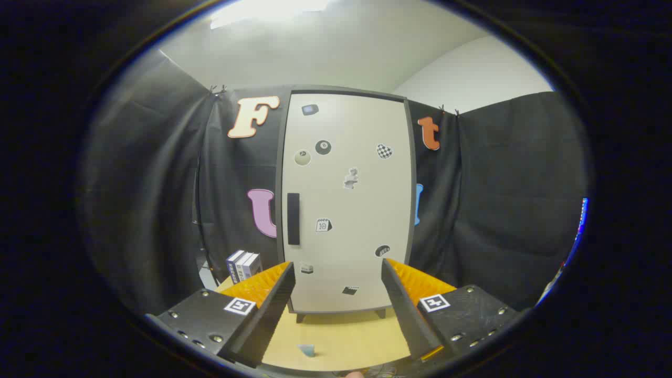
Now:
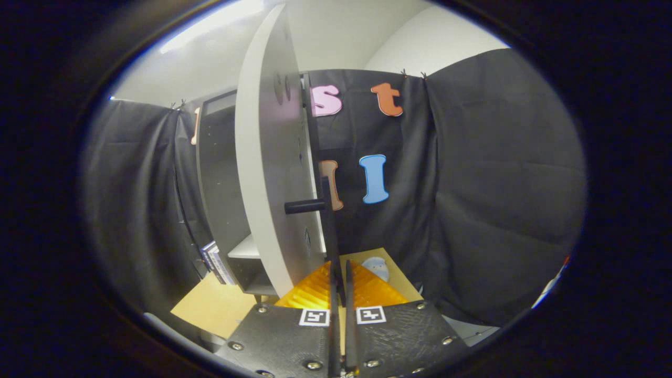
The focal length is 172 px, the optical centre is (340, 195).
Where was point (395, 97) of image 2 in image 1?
[435, 132]
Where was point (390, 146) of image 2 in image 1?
[426, 177]
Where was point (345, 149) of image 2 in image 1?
hidden
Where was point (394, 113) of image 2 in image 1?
[433, 147]
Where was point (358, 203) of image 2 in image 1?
hidden
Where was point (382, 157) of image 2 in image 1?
[420, 186]
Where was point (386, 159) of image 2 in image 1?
[423, 188]
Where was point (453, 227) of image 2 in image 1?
[468, 251]
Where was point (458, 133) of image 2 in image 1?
[482, 170]
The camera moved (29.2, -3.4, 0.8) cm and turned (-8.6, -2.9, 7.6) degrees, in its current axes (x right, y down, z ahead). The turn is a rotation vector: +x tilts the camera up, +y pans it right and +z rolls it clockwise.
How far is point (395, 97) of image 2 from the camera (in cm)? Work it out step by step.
Match in image 1: (435, 132)
Lens distortion: too large to triangulate
Depth by eye ≈ 90.2 cm
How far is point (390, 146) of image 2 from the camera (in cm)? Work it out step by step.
Match in image 1: (426, 177)
Lens distortion: too large to triangulate
Depth by eye ≈ 96.9 cm
